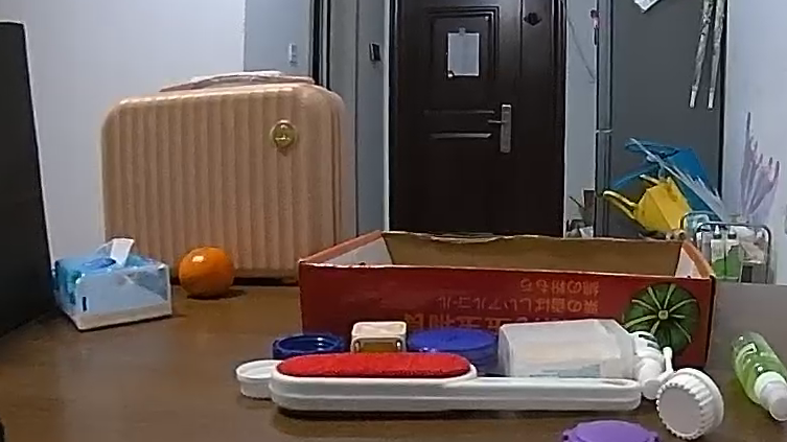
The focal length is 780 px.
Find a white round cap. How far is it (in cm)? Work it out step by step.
Position in the image: (692, 405)
Endpoints: (666, 381), (714, 429)
Apparent size = sqrt((714 - 666)^2 + (429 - 381)^2) = 68 px
Real size ≈ 4.0 cm
Depth = focal length * real size / apparent size = 780 * 4.0 / 68 = 45.9 cm
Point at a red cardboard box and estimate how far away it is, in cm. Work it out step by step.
Position in the image: (431, 282)
Endpoints: (298, 270), (711, 304)
Apparent size = sqrt((711 - 298)^2 + (304 - 270)^2) = 414 px
Real size ≈ 33.1 cm
Depth = focal length * real size / apparent size = 780 * 33.1 / 414 = 62.4 cm
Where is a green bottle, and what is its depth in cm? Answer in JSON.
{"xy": [762, 372], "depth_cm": 49.7}
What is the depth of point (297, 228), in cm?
88.5
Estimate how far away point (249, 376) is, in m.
0.51
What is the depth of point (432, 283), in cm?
60.9
